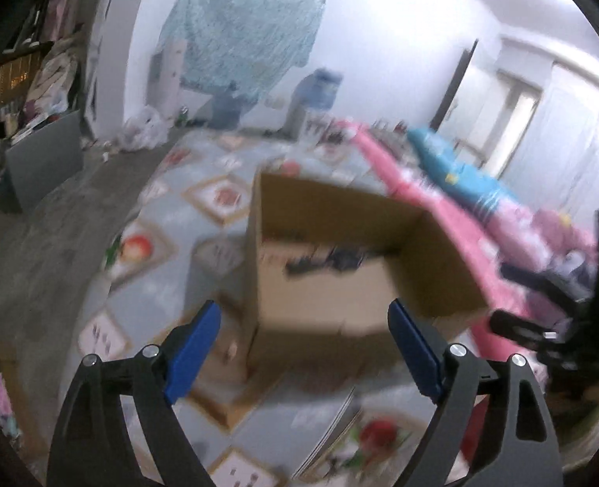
The nearer to the camera, of the point at column 194, row 126 and the point at column 472, row 215, is the point at column 472, row 215.
The nearer to the camera, of the point at column 324, row 372 and the point at column 469, row 219, is the point at column 324, row 372.
The nearer to the camera, of the point at column 286, row 195 and the point at column 121, row 276, is the point at column 121, row 276.
